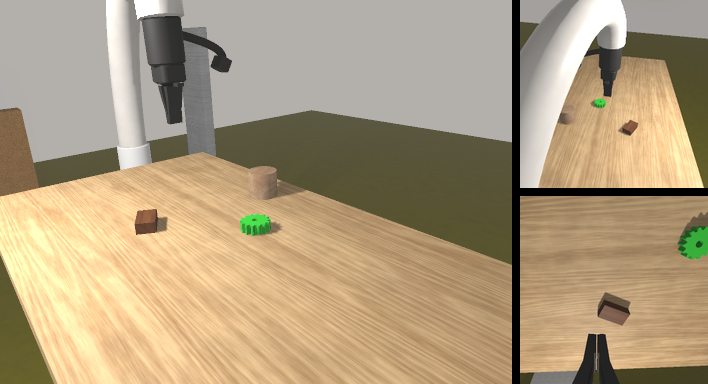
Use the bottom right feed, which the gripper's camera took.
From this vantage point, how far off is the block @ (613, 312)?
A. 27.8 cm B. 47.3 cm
A

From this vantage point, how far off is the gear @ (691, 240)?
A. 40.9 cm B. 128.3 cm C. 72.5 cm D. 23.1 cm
D

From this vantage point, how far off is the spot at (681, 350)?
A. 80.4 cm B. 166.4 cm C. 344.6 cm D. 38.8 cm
D

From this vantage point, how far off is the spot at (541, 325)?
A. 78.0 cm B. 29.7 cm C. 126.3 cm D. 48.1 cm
B

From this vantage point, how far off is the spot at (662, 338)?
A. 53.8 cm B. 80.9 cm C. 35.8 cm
C

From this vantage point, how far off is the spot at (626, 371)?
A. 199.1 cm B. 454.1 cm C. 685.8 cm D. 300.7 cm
A

